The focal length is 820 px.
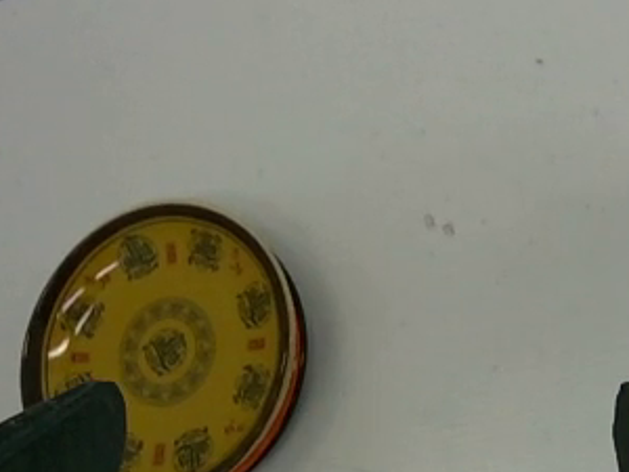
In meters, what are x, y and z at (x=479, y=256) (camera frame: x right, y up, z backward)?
(0.080, -0.010, -0.394)

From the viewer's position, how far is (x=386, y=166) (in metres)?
0.430

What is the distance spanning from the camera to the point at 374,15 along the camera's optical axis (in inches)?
18.15

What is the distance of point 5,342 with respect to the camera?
1.623ft

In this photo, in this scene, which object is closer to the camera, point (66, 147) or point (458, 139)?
point (458, 139)

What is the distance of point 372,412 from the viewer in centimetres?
39.2

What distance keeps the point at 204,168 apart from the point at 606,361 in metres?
0.245

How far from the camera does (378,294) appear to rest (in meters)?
0.409

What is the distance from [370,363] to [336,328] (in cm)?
2.6

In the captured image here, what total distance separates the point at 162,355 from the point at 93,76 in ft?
0.657

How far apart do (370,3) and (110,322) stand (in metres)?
0.223

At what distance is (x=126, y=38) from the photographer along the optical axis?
1.731ft

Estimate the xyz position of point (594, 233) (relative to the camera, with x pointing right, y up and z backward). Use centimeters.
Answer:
(13.1, 0.1, -37.5)

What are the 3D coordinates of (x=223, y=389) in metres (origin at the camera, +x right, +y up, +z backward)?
(-0.044, -0.075, -0.399)

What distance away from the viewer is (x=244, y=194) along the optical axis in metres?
0.459

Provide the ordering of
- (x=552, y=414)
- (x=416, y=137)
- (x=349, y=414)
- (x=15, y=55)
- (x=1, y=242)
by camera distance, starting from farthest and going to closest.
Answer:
(x=15, y=55), (x=1, y=242), (x=416, y=137), (x=349, y=414), (x=552, y=414)

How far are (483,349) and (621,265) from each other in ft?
0.245

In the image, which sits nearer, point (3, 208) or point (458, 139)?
point (458, 139)

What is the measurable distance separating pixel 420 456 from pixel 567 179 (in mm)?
150

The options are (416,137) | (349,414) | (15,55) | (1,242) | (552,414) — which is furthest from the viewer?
(15,55)

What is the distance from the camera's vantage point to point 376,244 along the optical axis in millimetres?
418

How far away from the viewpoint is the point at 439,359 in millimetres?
387

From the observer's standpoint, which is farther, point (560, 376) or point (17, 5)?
point (17, 5)
